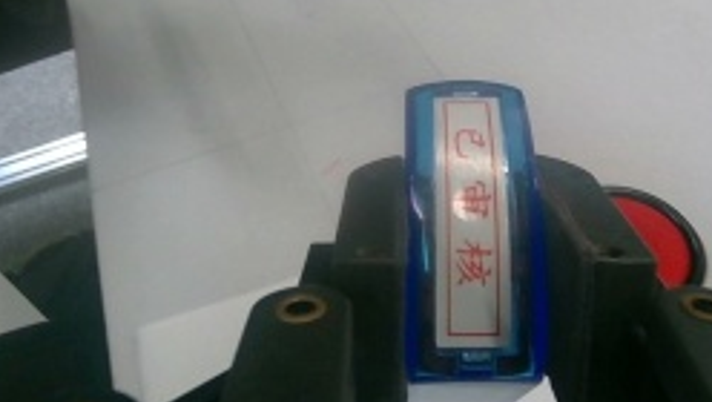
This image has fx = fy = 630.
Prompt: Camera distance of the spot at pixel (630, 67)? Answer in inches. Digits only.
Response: 14

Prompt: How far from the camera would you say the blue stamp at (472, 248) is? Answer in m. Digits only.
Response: 0.09

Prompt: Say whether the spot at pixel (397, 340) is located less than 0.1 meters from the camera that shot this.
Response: Yes.

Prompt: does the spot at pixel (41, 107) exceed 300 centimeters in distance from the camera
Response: No.

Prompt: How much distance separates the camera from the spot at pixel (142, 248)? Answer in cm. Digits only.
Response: 30

